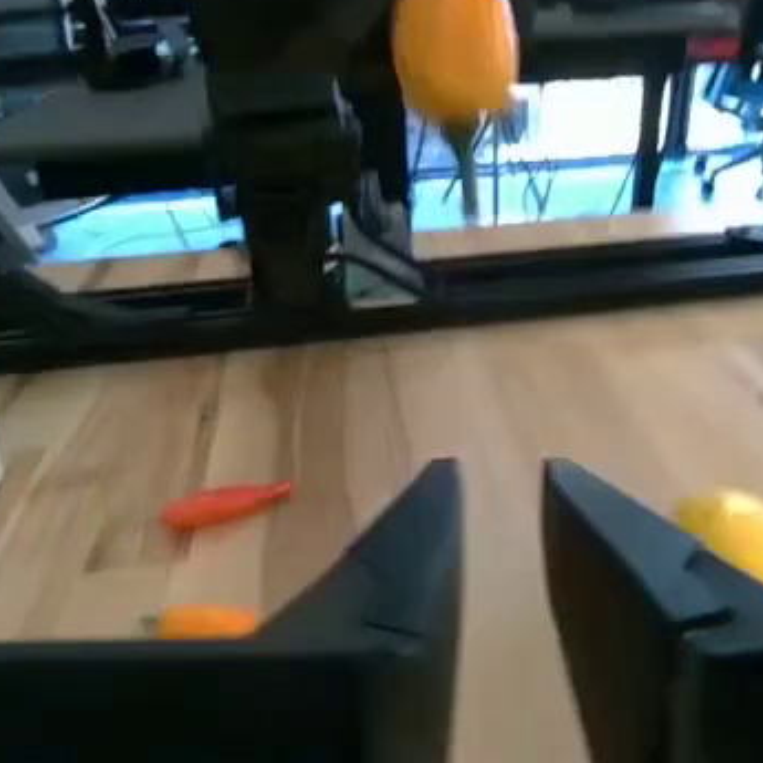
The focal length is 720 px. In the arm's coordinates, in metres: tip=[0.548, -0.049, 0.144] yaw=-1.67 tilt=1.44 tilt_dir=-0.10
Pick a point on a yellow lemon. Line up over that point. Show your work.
Yellow lemon: at (748, 531)
Where the gripper would land: below the picture
Gap right in the picture ≈ 0.090 m
Gap up in the picture ≈ 0.099 m
Picture right, in the arm's axes = (cos(yaw), sin(yaw)) = (cos(-1.67), sin(-1.67)) = (-0.099, -0.995)
Picture up, in the arm's axes = (-sin(yaw), cos(yaw)) = (0.995, -0.099)
Move = gap right * picture right + gap up * picture up = 0.090 * (-0.099, -0.995) + 0.099 * (0.995, -0.099) = (0.090, -0.099) m
New position = tip + move = (0.548, -0.049) + (0.090, -0.099) = (0.638, -0.148) m
Distance to move = sqrt(0.090^2 + (-0.099)^2) = 0.134 m
Lined up to begin with (within 0.02 m)? 0.134 >= 0.02, so no
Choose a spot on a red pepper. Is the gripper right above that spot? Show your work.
Red pepper: at (222, 505)
Where the gripper would land: below the picture
Gap right in the picture ≈ -0.114 m
Gap up in the picture ≈ 0.165 m
Picture right, in the arm's axes = (cos(yaw), sin(yaw)) = (cos(-1.67), sin(-1.67)) = (-0.099, -0.995)
Picture up, in the arm's axes = (-sin(yaw), cos(yaw)) = (0.995, -0.099)
Move = gap right * picture right + gap up * picture up = -0.114 * (-0.099, -0.995) + 0.165 * (0.995, -0.099) = (0.175, 0.097) m
New position = tip + move = (0.548, -0.049) + (0.175, 0.097) = (0.723, 0.048) m
Distance to move = sqrt(0.175^2 + 0.097^2) = 0.200 m
Lined up (within 0.02 m)? 0.200 >= 0.02, so no
